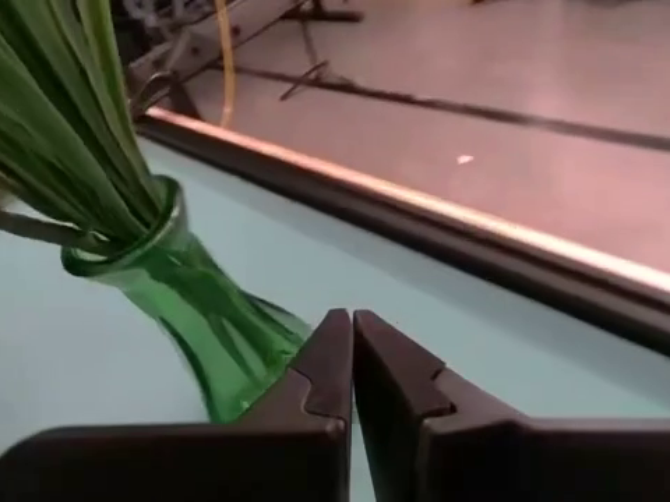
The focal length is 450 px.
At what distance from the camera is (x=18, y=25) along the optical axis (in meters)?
0.09

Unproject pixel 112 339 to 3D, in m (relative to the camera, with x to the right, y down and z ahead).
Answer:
(-0.137, 0.055, 0.271)

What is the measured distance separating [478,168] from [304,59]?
1.43m

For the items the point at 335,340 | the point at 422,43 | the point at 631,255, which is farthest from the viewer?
the point at 422,43

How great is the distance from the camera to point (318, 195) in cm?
29.2

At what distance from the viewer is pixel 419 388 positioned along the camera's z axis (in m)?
0.07

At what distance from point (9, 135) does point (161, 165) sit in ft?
1.05

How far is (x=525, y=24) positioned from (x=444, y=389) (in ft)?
8.92

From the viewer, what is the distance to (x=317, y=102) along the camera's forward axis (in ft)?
7.55

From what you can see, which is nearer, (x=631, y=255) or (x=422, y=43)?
(x=631, y=255)

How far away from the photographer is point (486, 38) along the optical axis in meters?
2.33

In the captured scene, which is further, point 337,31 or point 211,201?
point 337,31

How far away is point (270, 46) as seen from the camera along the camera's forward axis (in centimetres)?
289.8

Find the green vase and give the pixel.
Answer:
(180, 301)

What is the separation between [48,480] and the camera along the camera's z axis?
0.113ft

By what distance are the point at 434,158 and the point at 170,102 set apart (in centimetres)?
142.9

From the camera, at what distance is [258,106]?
8.020 feet

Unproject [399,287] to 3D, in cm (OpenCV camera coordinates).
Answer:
(3.4, 2.0, 24.3)
